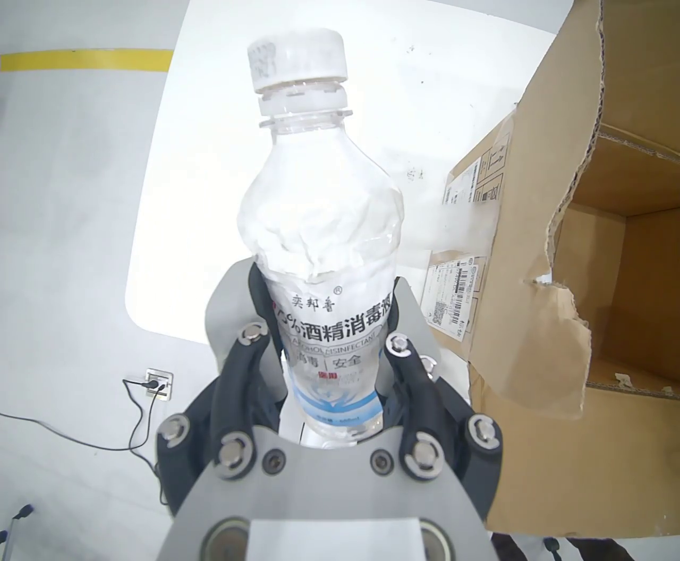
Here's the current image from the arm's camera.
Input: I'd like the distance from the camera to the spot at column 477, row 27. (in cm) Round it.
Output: I'd say 36 centimetres.
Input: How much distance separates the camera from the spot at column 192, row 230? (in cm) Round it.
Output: 39 centimetres, roughly.
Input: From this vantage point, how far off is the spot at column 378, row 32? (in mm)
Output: I'd say 362 millimetres.
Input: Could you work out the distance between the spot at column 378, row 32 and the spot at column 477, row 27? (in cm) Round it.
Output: My estimate is 15 centimetres.
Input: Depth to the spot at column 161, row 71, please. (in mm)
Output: Roughly 966 millimetres from the viewpoint.
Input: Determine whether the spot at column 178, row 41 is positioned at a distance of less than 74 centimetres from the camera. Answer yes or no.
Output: Yes.
